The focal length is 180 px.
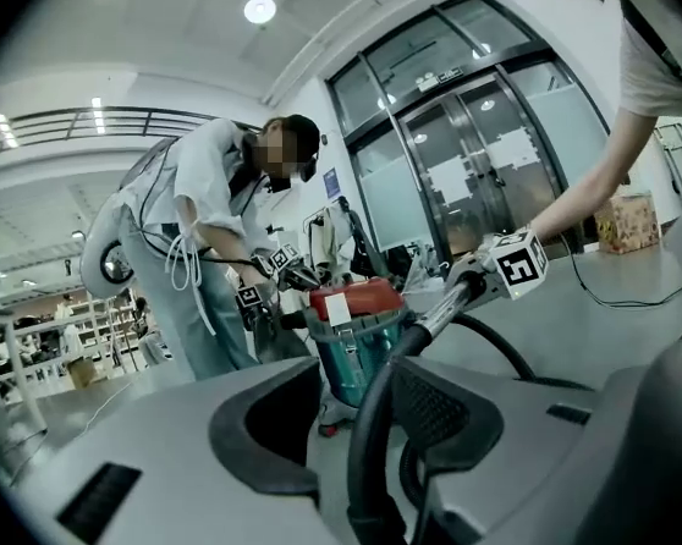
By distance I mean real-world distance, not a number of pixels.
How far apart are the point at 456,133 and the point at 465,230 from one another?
1.277 meters

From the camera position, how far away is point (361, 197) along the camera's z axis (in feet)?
9.386

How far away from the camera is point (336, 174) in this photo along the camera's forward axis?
2756 mm

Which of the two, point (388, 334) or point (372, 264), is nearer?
point (388, 334)

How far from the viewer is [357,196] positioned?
2.783 meters

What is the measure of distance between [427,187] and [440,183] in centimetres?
18.9

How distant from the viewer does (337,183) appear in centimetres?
277.5

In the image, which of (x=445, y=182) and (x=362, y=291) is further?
(x=445, y=182)

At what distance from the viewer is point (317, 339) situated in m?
0.492

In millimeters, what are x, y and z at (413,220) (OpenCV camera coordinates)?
(1028, -744, 2451)

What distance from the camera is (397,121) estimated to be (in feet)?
7.172

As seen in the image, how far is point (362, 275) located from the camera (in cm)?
237.0

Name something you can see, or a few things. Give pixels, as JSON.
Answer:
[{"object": "cardboard box", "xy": [630, 223]}]

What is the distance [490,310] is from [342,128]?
11.705 feet

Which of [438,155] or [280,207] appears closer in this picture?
[438,155]

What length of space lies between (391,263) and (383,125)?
2290mm

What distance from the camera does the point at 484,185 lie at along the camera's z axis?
5.555 ft

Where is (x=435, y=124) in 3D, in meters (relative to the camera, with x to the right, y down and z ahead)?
(1.232, -2.007, 1.876)
